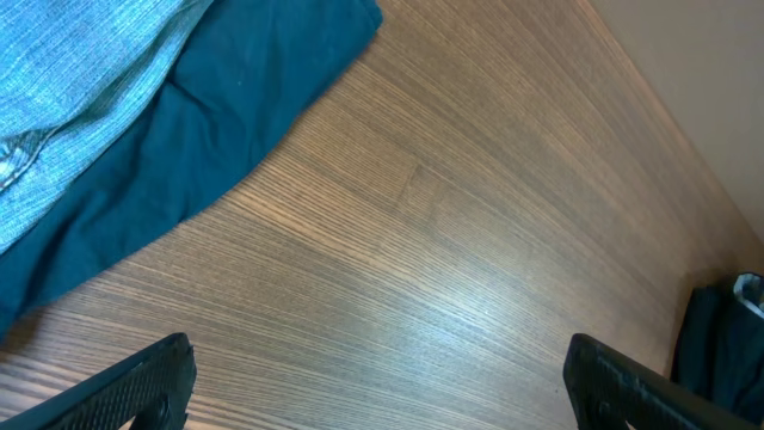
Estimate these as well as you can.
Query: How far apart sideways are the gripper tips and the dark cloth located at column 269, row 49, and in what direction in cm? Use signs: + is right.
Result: -7.0
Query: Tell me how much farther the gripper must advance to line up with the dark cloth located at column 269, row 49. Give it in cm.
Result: 19.0
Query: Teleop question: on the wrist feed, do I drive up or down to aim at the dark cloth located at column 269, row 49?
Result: up
